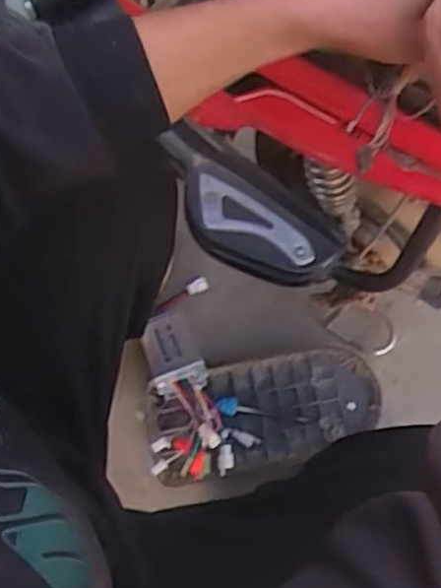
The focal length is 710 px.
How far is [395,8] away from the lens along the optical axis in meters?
0.428

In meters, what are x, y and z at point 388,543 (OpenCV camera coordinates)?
(0.057, 0.084, 0.238)

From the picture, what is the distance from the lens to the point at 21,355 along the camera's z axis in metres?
0.678

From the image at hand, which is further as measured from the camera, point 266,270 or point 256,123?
point 266,270

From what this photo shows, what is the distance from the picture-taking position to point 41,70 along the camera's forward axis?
411 mm

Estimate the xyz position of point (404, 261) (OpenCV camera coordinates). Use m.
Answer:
(0.180, -0.032, 0.687)

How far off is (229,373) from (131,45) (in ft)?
2.008

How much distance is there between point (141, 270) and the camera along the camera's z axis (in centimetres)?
64.1

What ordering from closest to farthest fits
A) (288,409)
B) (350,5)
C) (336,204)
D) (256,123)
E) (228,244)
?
1. (350,5)
2. (256,123)
3. (336,204)
4. (228,244)
5. (288,409)

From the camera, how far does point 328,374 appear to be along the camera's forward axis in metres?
0.977

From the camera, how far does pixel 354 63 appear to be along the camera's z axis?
508 mm

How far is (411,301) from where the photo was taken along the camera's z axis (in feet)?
3.332

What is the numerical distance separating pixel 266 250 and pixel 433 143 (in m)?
0.273

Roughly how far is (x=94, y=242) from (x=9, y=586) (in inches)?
14.55

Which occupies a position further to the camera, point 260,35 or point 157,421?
point 157,421

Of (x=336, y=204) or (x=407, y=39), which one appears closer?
(x=407, y=39)

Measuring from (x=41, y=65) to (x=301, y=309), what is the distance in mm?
675

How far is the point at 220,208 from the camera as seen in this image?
0.766 m

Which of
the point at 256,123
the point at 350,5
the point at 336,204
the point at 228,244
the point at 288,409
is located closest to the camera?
the point at 350,5

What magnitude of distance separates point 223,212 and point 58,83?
367 millimetres

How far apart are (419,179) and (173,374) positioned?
48.8cm

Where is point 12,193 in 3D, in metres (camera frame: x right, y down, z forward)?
(-0.124, -0.060, 0.428)

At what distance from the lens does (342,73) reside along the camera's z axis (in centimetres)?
52.2
